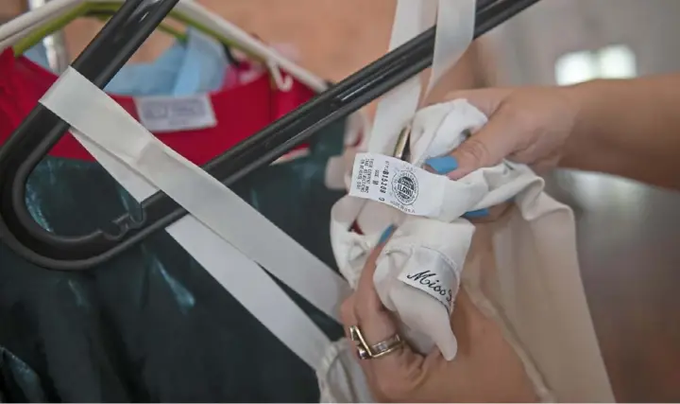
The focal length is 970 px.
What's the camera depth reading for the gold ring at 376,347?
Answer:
45.2 centimetres
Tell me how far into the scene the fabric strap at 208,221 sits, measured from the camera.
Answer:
47.3 centimetres
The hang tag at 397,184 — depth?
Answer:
42.8 centimetres
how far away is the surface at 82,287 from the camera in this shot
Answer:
49.2 centimetres
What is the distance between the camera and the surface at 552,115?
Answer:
48.6 centimetres
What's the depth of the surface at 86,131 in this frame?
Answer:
43.4 centimetres
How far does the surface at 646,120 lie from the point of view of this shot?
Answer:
49.5 centimetres
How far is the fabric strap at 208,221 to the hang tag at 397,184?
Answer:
10.2 centimetres
